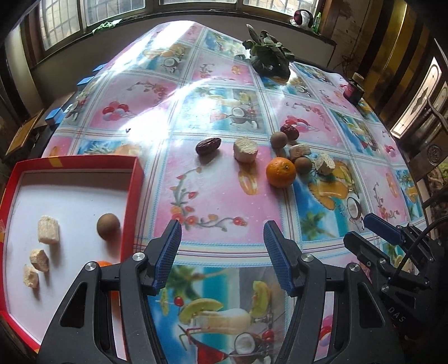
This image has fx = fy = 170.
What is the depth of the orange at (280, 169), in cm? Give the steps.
Real span ≈ 3.3 cm
Edge pixels: (280, 157), (280, 188)
Apparent span = 188 - 157 = 31 px
Depth = focal length * real span / apparent span = 170 * 3.3 / 31 = 18.1 cm
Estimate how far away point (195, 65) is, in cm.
30.8
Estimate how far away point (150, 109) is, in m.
0.243
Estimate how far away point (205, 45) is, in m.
0.339
